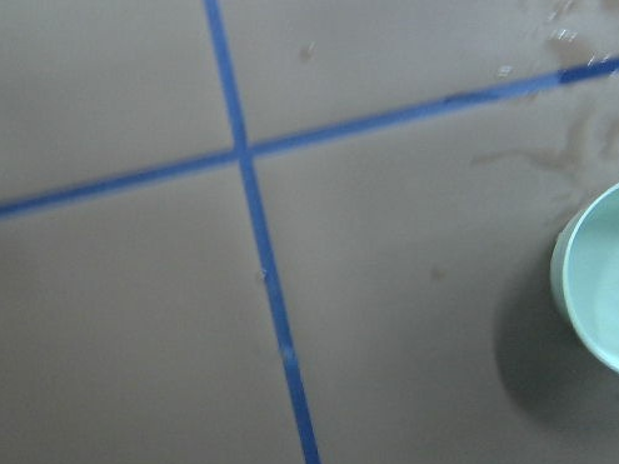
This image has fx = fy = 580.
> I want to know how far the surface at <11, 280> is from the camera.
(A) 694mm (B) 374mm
B
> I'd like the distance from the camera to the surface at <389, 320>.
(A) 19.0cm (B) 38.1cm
B
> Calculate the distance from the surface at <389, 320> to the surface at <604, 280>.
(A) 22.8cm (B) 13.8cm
B
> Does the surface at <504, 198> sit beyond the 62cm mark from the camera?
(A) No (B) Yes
A
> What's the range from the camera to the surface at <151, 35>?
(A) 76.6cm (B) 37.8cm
B
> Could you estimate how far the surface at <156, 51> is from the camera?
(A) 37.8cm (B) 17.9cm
A
